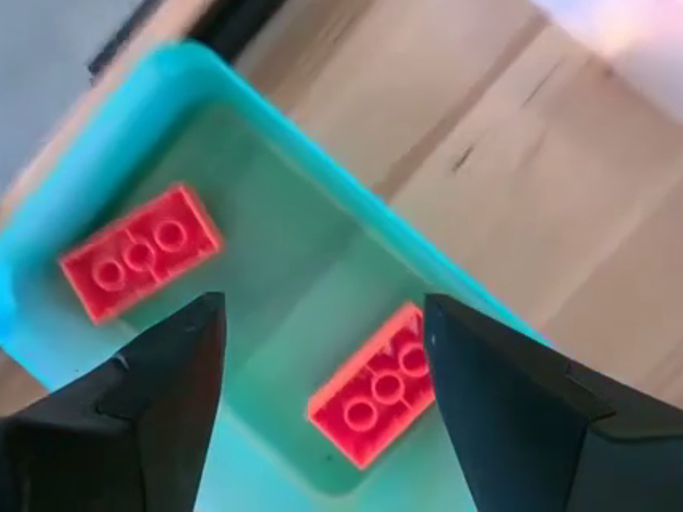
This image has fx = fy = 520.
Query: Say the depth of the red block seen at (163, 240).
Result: 22.3 cm
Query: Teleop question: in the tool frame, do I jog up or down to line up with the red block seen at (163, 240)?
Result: down
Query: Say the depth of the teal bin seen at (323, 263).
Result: 23.6 cm
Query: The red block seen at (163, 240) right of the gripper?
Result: nope
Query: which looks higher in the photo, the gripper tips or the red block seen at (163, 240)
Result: the red block seen at (163, 240)
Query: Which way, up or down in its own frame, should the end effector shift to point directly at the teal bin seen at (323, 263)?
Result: down
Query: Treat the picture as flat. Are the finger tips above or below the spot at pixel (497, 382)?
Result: above
